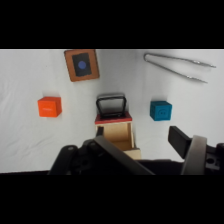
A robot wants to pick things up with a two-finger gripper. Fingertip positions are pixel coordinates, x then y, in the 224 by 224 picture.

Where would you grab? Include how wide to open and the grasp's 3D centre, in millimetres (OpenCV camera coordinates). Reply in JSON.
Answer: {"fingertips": [[41, 96], [62, 114]], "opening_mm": 90, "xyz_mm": [-203, -27, 410]}

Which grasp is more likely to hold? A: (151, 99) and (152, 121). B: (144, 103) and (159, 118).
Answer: A

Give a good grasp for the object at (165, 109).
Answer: [[157, 121], [158, 98]]

